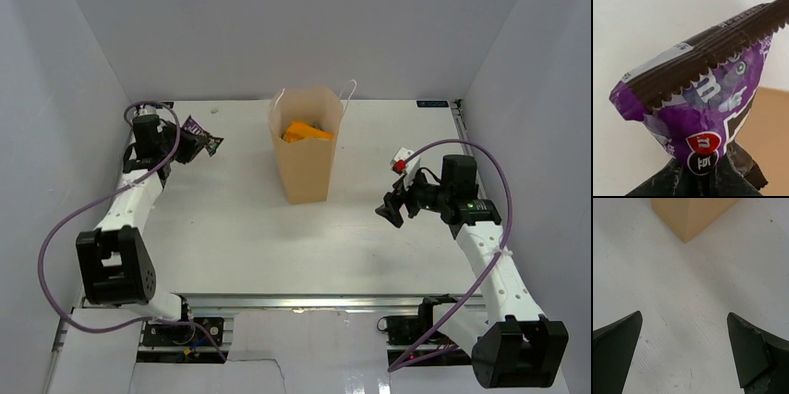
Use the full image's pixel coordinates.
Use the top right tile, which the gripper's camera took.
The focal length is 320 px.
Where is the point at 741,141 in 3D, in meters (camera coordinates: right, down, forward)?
(0.060, 0.052, 0.366)

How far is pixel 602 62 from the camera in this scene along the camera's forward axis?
1.040ft

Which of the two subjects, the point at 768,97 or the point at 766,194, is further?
the point at 768,97

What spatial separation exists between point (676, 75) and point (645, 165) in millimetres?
295

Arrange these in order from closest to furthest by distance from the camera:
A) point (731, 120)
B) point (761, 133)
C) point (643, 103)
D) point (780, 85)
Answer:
point (643, 103)
point (731, 120)
point (761, 133)
point (780, 85)

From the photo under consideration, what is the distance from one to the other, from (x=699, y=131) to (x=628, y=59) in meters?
0.25

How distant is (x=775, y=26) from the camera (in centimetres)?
11.3

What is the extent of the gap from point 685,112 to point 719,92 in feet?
0.04

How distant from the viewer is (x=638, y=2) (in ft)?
1.12

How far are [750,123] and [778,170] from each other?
0.218 feet

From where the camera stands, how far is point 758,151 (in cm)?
34.8

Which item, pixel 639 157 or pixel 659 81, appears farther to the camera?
pixel 639 157

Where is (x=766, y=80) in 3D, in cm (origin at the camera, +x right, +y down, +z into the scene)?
(13.6, -3.0, 55.6)

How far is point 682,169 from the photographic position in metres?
0.11

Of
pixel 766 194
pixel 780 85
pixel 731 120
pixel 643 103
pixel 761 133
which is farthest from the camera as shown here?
pixel 780 85

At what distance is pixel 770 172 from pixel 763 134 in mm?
44

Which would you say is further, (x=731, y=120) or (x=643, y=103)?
(x=731, y=120)

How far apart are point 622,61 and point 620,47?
14mm

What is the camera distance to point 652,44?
36.1 centimetres

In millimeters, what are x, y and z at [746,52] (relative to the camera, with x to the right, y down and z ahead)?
(18, -14, 101)

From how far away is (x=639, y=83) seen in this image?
88mm

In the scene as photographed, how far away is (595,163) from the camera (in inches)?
12.64

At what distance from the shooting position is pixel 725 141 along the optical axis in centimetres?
10.9
